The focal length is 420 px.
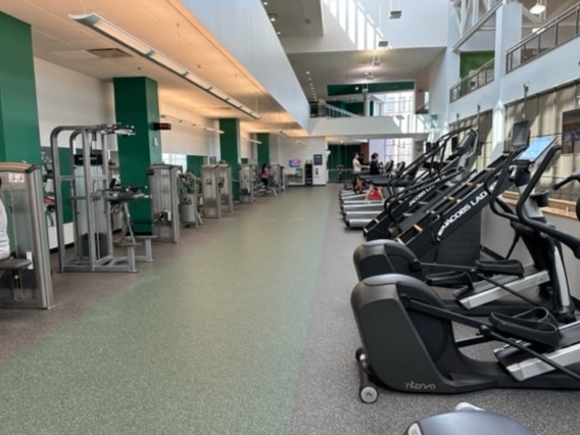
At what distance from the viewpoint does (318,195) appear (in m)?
17.7

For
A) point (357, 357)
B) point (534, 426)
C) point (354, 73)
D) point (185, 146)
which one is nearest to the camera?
point (534, 426)

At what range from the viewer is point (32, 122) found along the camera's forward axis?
5.22 m

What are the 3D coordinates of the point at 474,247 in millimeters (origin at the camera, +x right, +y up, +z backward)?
(2352, -384, -5285)

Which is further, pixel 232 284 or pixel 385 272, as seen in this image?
pixel 232 284

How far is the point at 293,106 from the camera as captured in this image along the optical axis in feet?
48.7

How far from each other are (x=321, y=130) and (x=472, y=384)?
68.7ft

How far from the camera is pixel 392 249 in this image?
3594 millimetres

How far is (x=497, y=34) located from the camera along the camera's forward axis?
13.2m

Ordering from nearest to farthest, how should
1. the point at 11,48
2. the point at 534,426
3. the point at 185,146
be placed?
the point at 534,426, the point at 11,48, the point at 185,146

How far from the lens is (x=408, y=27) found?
1899 cm

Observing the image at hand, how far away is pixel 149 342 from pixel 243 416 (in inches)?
53.0

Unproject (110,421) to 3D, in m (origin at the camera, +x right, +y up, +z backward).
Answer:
(-0.99, -1.12, -2.31)

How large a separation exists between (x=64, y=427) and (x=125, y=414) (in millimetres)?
302

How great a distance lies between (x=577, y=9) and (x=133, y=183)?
32.0ft

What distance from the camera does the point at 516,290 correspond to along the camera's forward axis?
3.54m

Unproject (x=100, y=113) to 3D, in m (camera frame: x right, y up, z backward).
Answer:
(-3.95, 2.17, -8.78)

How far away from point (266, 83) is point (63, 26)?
15.7 feet

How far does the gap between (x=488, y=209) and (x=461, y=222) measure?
1.84 metres

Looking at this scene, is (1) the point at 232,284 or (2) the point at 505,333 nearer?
(2) the point at 505,333

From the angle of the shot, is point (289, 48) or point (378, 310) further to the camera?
point (289, 48)

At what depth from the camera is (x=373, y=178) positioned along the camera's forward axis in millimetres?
9381

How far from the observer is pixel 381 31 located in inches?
747
